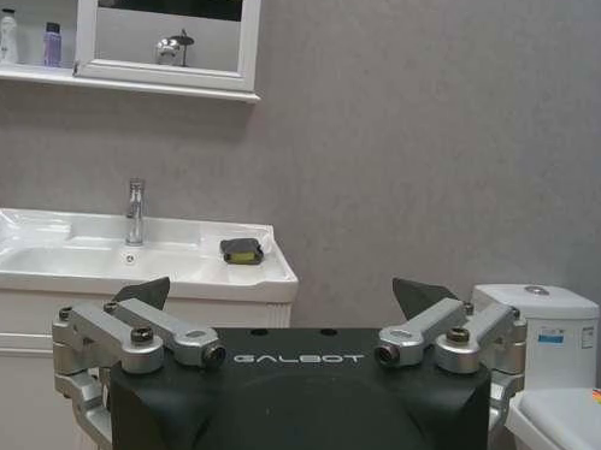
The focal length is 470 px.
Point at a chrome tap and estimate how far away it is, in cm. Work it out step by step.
Location: (135, 232)
Opposite edges: (134, 246), (136, 178)
Span in pixels = √((136 - 134)² + (246 - 178)²) = 68 px
Physical span ≈ 17.6 cm
Depth = focal length · physical span / span in pixels = 470 · 17.6 / 68 = 121.6 cm
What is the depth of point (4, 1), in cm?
121.8
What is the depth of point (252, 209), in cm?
130.0
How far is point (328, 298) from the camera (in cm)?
134.0
